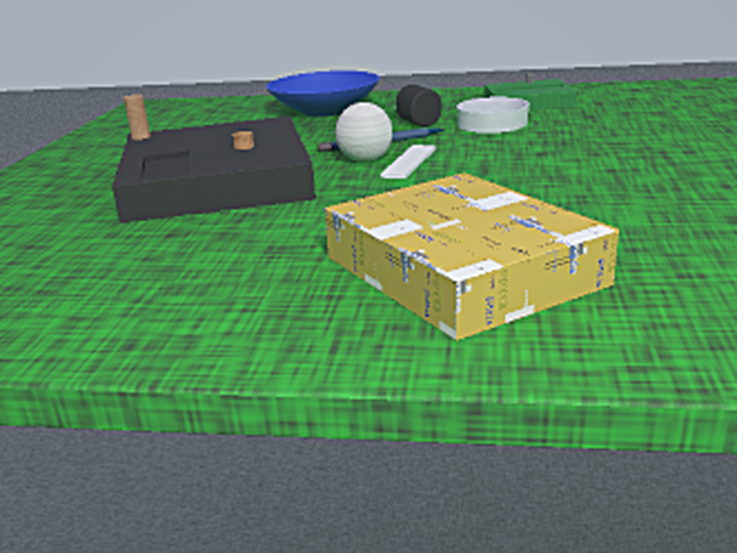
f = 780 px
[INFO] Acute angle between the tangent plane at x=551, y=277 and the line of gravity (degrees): 0
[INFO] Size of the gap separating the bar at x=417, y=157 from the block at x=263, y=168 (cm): 7
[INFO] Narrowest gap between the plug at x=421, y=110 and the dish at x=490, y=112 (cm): 2
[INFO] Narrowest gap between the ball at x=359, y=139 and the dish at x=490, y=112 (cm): 12
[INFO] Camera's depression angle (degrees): 24
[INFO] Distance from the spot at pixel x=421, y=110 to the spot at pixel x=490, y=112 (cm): 9
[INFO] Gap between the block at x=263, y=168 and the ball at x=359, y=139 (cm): 4
